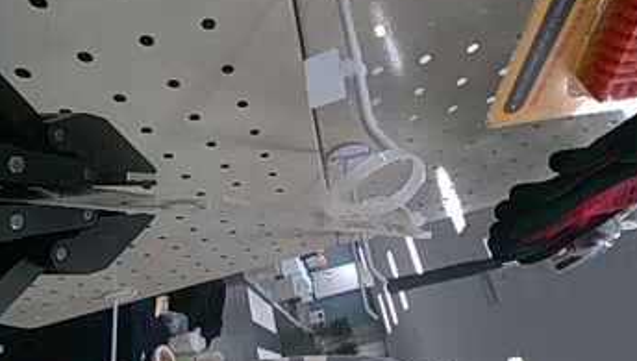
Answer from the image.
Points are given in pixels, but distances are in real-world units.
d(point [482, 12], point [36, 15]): 20.8 centimetres.
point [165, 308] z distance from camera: 151.8 centimetres.
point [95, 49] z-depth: 18.1 centimetres.
